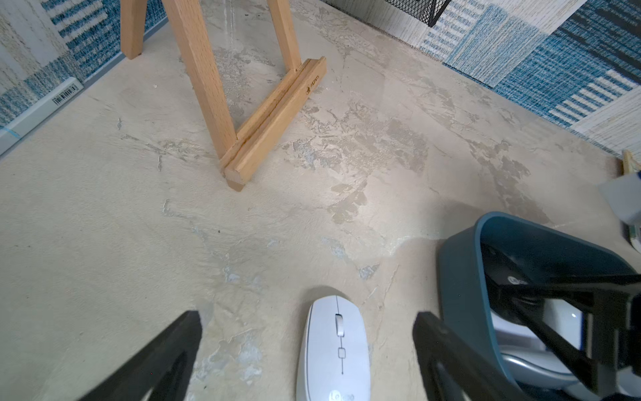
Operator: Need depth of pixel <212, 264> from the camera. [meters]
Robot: 0.206 meters
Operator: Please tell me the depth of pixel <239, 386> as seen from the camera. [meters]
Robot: 0.176 meters
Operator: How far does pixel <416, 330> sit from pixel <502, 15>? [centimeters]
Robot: 56.5 centimeters
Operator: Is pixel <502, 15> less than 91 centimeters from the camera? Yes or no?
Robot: yes
